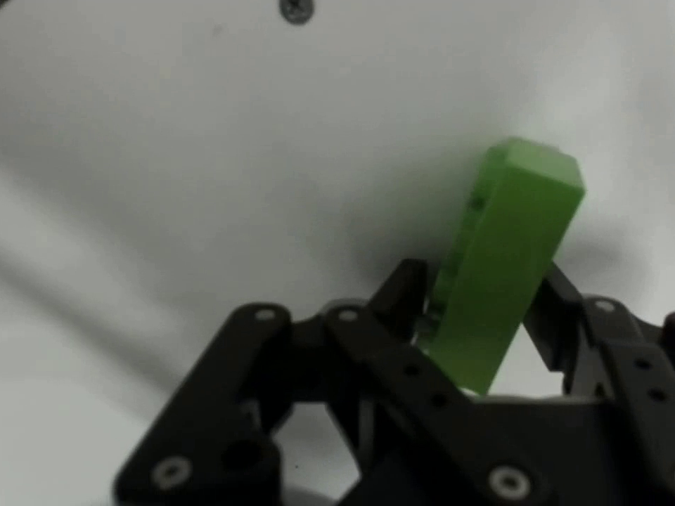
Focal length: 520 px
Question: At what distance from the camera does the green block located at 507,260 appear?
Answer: 5.2 in

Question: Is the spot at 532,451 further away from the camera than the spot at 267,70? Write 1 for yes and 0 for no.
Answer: 0

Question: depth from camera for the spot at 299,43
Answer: 4.5 in

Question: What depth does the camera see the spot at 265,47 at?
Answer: 4.5 in

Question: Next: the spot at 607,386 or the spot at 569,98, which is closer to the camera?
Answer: The spot at 607,386

